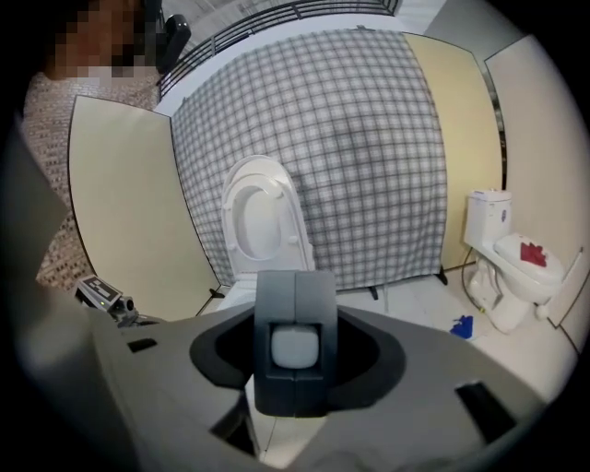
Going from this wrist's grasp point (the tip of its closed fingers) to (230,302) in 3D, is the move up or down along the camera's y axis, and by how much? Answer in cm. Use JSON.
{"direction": "down", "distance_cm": 23.6}

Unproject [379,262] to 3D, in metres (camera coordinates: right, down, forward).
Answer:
(0.532, 0.177, 0.802)

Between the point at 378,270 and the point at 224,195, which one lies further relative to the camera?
the point at 378,270

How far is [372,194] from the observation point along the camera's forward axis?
66.9cm

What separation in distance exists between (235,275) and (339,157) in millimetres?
790

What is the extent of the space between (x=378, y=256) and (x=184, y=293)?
1.47 metres

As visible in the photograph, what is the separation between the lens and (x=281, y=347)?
6.8cm

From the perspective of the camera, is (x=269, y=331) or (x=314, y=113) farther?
(x=314, y=113)

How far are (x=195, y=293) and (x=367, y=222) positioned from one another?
1.43 meters

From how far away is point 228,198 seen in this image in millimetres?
572

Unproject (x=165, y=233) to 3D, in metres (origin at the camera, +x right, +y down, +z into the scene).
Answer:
(-1.000, -0.006, 0.840)

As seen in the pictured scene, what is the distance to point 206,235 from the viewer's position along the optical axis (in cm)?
109.4

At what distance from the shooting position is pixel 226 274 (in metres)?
1.19

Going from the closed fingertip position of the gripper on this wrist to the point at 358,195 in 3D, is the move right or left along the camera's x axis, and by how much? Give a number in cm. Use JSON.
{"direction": "right", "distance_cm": 33.6}

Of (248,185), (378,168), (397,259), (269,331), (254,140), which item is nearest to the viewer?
(269,331)

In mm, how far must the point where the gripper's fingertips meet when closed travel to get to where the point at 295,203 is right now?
457

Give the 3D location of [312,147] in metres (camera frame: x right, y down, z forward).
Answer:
(0.087, -0.444, 0.636)

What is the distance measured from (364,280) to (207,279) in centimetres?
135.6

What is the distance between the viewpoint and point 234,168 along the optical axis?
1.894 ft

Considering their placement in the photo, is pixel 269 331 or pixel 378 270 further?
pixel 378 270

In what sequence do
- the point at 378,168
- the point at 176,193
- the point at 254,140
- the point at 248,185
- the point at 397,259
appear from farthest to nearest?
the point at 176,193, the point at 397,259, the point at 254,140, the point at 378,168, the point at 248,185

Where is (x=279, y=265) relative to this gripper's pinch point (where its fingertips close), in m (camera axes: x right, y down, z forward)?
(-0.062, 0.079, 0.485)

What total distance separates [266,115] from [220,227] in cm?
80.7

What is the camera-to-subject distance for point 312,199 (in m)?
0.73

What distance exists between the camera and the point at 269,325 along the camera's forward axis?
0.07m

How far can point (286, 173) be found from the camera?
522mm

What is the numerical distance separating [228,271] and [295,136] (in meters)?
1.16
